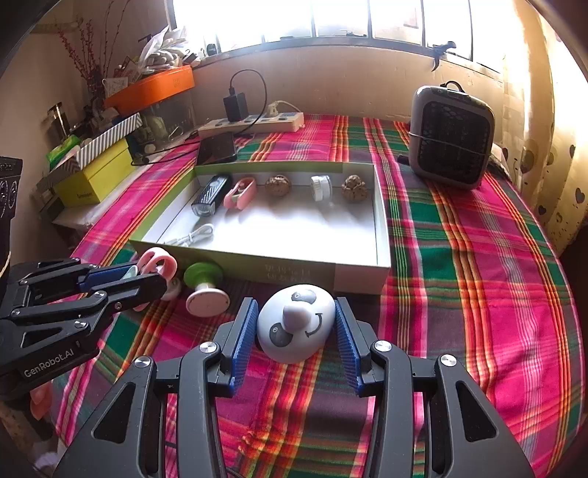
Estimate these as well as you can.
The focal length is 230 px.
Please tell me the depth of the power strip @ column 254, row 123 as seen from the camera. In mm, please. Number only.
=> 427
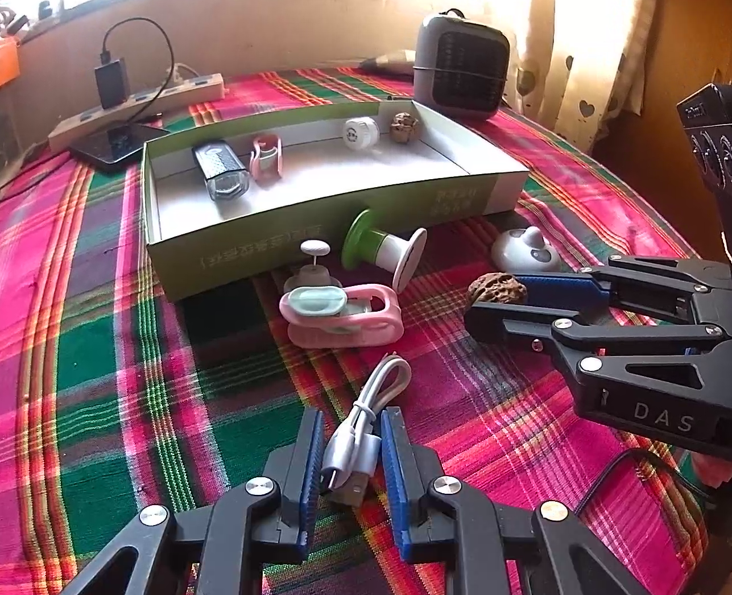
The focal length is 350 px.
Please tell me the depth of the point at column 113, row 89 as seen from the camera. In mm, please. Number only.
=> 307
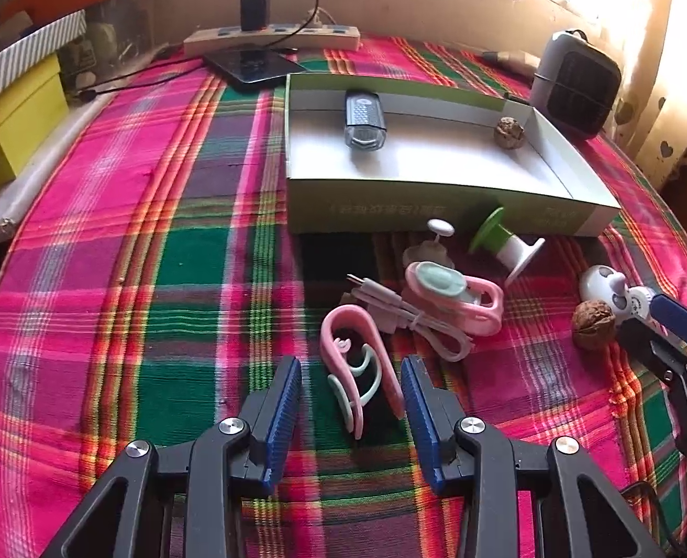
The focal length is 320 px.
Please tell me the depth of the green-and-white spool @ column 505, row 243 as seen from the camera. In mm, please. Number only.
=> 150
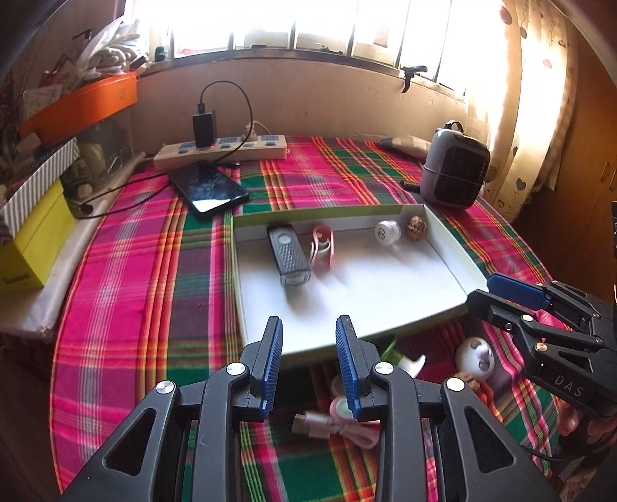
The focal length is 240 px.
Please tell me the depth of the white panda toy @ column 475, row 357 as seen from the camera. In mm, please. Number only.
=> 159
